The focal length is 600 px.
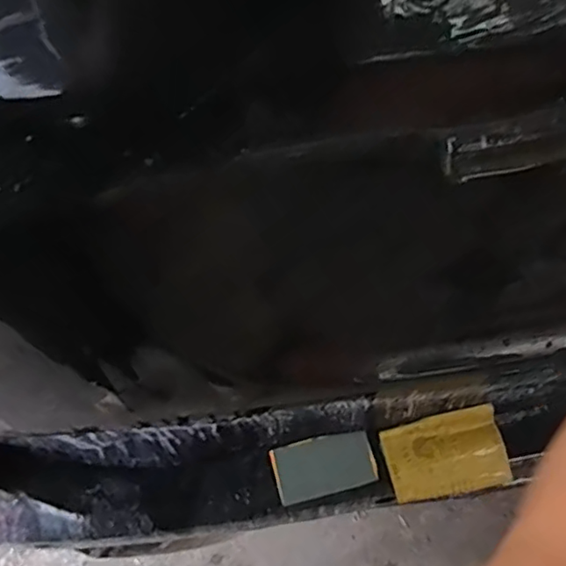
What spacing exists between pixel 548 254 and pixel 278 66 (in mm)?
244

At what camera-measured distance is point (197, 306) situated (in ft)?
1.35

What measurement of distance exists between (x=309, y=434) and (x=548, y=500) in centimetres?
47.2

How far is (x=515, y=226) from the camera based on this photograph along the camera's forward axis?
419mm

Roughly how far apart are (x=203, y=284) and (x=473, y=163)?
180 millimetres

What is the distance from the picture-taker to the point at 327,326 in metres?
0.45

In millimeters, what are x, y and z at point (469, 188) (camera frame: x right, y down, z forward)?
(123, -60, 402)

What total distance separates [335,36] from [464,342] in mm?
268

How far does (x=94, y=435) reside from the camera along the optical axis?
59.8 centimetres

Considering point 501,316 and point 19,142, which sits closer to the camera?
point 19,142

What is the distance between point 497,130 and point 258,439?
480 mm

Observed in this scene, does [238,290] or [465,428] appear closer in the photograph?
[238,290]

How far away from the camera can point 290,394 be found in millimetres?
510

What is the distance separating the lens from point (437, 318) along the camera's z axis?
463 millimetres

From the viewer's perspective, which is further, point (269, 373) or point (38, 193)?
point (269, 373)

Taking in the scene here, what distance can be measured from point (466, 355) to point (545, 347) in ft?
0.23

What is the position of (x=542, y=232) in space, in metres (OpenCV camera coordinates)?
(0.184, -0.035, 0.422)

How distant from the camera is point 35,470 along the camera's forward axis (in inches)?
26.59

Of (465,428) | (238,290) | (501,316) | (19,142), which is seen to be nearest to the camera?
(19,142)

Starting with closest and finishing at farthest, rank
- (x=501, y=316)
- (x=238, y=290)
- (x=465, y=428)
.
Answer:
(x=238, y=290)
(x=501, y=316)
(x=465, y=428)

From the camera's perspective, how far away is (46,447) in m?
0.62

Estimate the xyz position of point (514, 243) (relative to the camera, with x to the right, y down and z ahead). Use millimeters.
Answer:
(166, -27, 428)

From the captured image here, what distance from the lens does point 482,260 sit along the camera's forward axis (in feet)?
1.43
